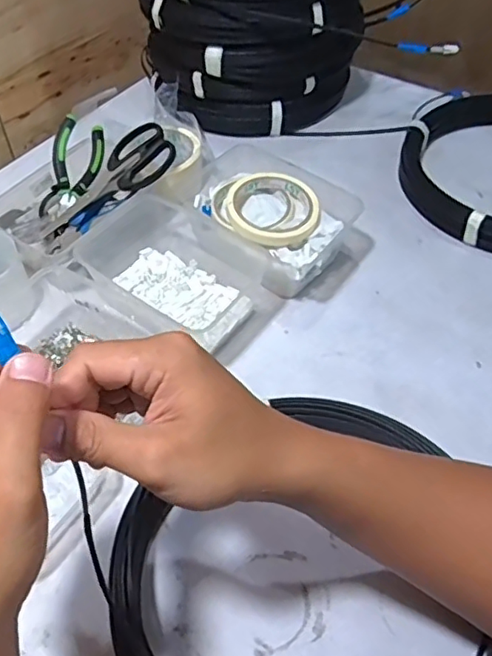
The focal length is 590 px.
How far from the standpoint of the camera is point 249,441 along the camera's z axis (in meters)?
0.280

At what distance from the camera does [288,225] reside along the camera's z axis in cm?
61.0

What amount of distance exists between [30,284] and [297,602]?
1.304 ft

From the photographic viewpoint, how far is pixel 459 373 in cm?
55.6

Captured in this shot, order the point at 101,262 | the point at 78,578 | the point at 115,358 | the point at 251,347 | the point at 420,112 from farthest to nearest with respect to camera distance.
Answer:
the point at 420,112
the point at 101,262
the point at 251,347
the point at 78,578
the point at 115,358

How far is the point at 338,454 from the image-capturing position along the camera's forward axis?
0.305 m

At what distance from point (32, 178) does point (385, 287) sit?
401 mm

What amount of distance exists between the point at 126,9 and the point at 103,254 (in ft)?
1.760

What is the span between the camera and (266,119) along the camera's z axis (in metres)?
0.772

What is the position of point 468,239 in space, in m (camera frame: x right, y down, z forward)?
(0.239, -0.095, 0.651)

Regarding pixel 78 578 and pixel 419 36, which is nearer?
pixel 78 578

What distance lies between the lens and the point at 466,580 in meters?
0.325

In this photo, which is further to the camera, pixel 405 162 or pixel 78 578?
pixel 405 162

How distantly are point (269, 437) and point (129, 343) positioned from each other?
0.270 feet

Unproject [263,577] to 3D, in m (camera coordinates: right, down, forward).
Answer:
(0.013, 0.188, 0.439)

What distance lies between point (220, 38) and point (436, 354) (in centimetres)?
44.4

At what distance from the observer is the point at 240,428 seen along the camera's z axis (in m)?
0.278

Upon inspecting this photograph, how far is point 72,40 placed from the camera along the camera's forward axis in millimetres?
910

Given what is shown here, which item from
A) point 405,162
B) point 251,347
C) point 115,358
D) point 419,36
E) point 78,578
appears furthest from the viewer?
point 419,36

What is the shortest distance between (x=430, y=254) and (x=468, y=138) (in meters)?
0.195

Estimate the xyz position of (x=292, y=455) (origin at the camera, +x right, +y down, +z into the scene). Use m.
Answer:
(0.023, 0.063, 0.292)

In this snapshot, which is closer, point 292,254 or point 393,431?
point 393,431

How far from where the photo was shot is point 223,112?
2.515 ft
